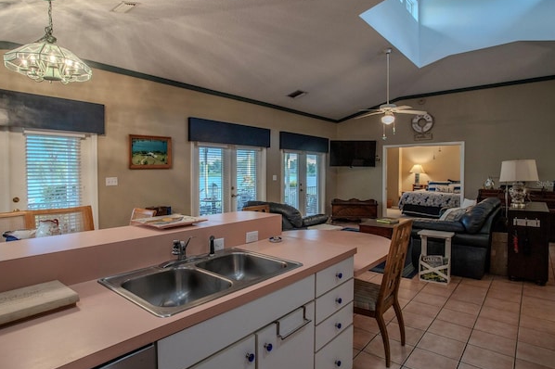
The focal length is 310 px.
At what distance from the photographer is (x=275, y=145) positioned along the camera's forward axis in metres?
6.70

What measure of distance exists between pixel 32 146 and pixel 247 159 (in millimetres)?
3451

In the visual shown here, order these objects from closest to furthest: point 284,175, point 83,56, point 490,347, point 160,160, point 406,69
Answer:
point 490,347
point 83,56
point 160,160
point 406,69
point 284,175

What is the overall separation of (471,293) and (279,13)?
3788 mm

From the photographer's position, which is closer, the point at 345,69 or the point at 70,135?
the point at 70,135

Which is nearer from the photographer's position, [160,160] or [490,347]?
[490,347]

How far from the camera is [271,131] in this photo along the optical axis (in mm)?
6558

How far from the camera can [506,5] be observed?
470 centimetres

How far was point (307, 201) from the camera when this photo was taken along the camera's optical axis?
7881 millimetres

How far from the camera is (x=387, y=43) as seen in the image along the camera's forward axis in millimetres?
4581

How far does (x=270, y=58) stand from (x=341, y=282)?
364 centimetres

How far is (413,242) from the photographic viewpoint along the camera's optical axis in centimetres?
440

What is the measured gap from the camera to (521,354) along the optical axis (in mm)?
2406

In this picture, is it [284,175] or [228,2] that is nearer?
[228,2]

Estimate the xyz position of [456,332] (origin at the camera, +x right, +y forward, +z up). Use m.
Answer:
(1.54, 2.72, -1.27)

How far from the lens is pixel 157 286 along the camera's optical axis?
1.53 m

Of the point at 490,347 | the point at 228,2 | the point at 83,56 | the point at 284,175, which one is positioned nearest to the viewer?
the point at 490,347

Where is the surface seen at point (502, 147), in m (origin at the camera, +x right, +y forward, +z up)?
(4.68, 6.57, 0.76)

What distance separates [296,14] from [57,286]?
343 centimetres

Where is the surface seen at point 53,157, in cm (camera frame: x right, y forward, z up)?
(-269, 370, 33)

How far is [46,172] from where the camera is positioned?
3.65m

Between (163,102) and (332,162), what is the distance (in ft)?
15.9

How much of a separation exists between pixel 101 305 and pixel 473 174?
7598 millimetres
